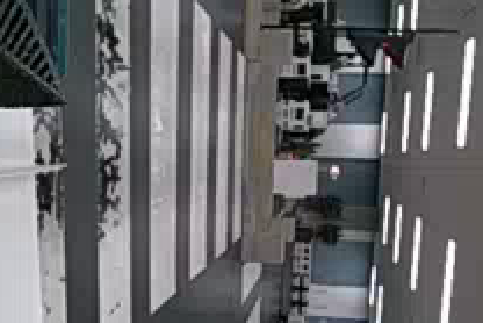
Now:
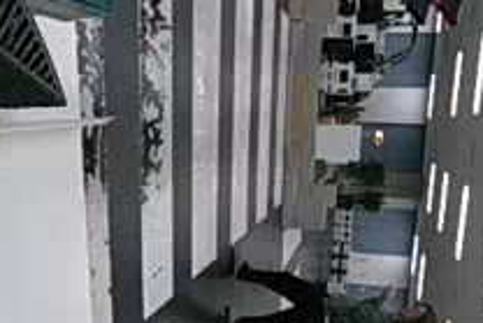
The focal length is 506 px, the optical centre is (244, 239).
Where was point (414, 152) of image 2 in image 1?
[369, 186]
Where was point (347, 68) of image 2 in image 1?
[302, 106]
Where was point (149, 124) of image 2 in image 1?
[107, 161]
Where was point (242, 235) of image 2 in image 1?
[201, 271]
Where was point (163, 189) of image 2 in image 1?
[121, 225]
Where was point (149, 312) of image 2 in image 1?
out of view
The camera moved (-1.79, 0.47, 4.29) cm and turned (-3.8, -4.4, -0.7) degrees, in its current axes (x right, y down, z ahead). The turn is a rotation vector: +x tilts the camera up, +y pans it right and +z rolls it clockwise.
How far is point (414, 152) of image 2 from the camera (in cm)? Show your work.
Match in image 1: (369, 186)
Lens distortion: small
Without the rotation = (369, 186) rotated by (3.8, 4.4, 0.7) degrees = (413, 152)
Disparity in x = 413 - 414 = -1 px, too small to triangulate
Depth ≈ 1329.5 cm
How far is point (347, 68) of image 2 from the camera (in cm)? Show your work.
Match in image 1: (302, 106)
Lens distortion: small
Without the rotation = (302, 106) rotated by (3.8, 4.4, 0.7) degrees = (345, 69)
Disparity in x = 345 - 347 = -2 px, too small to triangulate
Depth ≈ 868.9 cm
